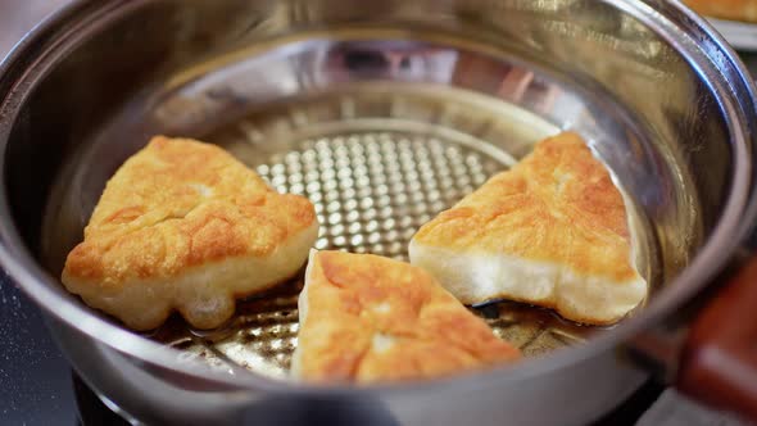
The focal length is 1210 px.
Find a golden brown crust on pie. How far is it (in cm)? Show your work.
Location: (178, 223)
Opposite edges: (66, 262), (304, 198)
Size in the image = sqrt((304 - 66)^2 + (262 - 198)^2) = 246 px
Real size: about 8.5 cm
Distance = focal length * real size / size in the image = 1210 * 8.5 / 246 = 41.8 cm
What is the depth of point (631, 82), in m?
0.485
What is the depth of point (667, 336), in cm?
34.5
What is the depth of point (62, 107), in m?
0.464
